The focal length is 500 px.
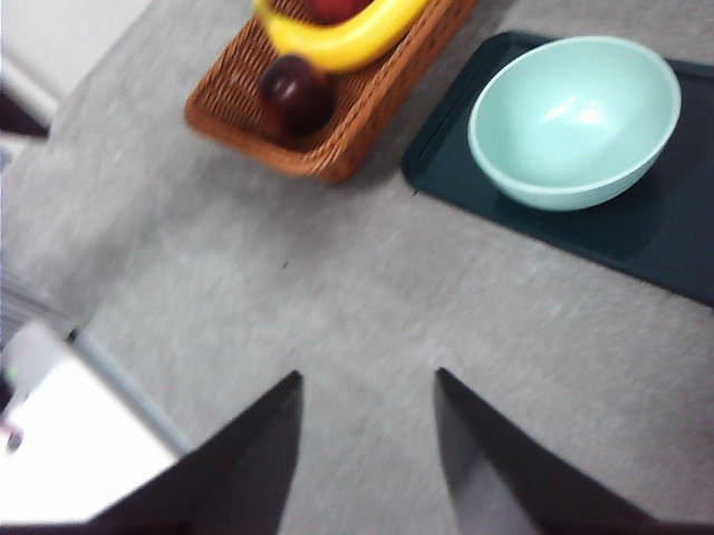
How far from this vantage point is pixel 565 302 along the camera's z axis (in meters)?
0.319

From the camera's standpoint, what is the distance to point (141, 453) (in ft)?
1.274

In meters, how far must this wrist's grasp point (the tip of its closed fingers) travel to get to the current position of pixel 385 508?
0.218

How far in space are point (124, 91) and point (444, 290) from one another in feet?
1.670

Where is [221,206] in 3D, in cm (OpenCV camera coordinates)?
(-13.6, -5.6, 47.6)

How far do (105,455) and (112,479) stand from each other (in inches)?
0.87

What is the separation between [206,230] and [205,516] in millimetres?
426

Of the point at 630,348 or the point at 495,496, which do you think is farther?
the point at 630,348

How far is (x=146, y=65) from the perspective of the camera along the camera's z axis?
638 millimetres

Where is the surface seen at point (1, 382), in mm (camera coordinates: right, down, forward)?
(-339, 109, 469)

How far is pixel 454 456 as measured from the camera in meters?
0.102

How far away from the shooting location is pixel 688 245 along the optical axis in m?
0.304

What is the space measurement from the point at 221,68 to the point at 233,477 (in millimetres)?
458

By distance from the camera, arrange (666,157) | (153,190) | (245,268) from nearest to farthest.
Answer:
(666,157) < (245,268) < (153,190)

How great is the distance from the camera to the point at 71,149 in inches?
24.29

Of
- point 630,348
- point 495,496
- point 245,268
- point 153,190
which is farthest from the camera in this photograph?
point 153,190

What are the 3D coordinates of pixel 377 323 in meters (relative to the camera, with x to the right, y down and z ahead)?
(0.008, 0.042, 0.362)

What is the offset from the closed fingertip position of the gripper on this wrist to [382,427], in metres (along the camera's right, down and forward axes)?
(0.010, 0.076, 0.205)

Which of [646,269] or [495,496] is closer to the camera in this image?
[495,496]

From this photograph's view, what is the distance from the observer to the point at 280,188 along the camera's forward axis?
45.8 centimetres

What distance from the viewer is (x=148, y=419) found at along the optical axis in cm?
40.1

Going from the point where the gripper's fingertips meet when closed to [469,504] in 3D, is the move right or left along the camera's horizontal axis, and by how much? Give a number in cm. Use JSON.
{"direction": "right", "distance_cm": 1.8}

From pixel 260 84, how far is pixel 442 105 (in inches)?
6.12

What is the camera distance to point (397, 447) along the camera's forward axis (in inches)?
12.55

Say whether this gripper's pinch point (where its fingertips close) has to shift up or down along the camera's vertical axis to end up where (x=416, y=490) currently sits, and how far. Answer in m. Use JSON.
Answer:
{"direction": "down", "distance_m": 0.106}

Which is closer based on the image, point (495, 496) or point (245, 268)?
point (495, 496)

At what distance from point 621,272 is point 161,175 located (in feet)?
1.455
